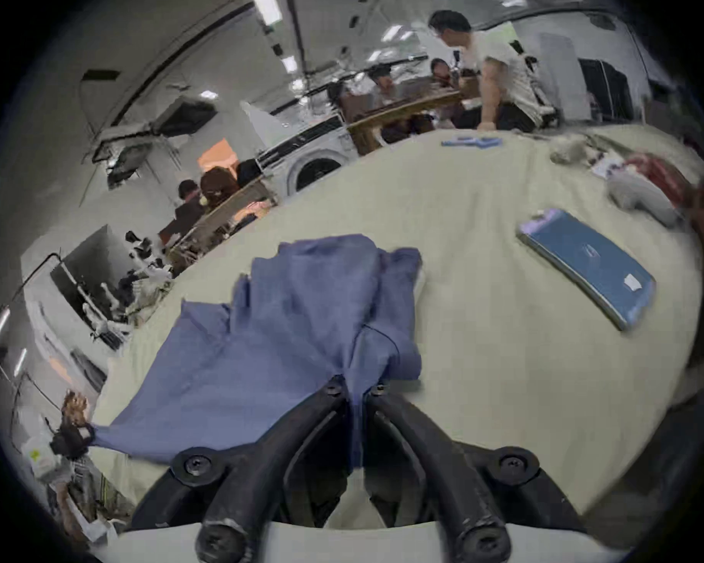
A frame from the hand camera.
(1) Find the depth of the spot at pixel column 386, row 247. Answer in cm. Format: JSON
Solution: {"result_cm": 26.1}
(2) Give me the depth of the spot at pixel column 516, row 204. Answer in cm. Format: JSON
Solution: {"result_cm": 20.8}
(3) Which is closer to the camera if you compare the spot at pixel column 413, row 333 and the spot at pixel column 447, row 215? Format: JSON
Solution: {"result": "spot at pixel column 413, row 333"}
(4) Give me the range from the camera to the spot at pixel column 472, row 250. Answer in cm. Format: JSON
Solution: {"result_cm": 19.2}
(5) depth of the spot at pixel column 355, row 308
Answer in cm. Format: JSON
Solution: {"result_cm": 14.4}
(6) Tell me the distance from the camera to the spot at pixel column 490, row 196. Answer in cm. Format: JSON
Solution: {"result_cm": 24.4}
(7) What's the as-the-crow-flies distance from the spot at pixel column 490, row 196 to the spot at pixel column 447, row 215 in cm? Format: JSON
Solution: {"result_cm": 7.5}
